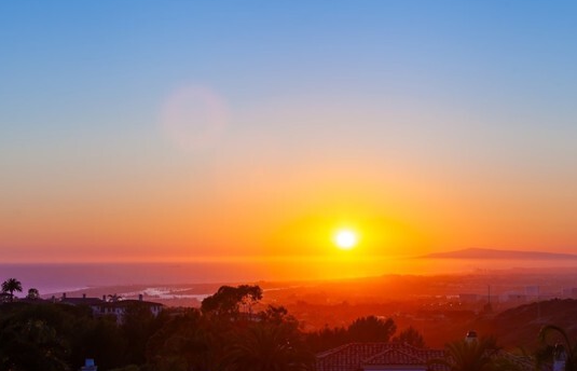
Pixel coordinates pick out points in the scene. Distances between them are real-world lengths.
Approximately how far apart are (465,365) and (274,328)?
301 inches

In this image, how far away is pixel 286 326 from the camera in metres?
37.2

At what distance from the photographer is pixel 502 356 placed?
37256mm

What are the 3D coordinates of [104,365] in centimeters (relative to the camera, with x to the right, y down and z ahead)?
(-1372, 1336, 6791)

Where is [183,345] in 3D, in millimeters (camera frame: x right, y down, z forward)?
(-6986, 10697, 60973)

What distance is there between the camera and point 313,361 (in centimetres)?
3663

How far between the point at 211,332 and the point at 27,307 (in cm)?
1985

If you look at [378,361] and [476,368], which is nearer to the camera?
[476,368]

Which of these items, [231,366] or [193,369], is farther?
[193,369]

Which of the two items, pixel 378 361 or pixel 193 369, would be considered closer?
pixel 378 361

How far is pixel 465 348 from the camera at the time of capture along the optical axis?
1336 inches

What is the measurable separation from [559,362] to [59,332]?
3752 centimetres

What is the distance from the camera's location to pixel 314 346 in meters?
79.5

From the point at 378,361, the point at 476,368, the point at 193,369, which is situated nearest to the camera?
the point at 476,368

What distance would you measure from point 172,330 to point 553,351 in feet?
112

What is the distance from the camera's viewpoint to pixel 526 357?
5046 cm

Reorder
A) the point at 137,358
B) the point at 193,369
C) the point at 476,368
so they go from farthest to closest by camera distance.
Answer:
the point at 137,358 > the point at 193,369 > the point at 476,368

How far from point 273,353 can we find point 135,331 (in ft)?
139

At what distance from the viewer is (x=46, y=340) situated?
36800 mm

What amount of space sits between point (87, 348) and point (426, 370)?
3267 centimetres

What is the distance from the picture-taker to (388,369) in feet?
145

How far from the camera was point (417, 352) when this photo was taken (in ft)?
155

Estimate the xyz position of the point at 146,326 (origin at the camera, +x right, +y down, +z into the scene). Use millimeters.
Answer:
(-11855, 11722, 76035)
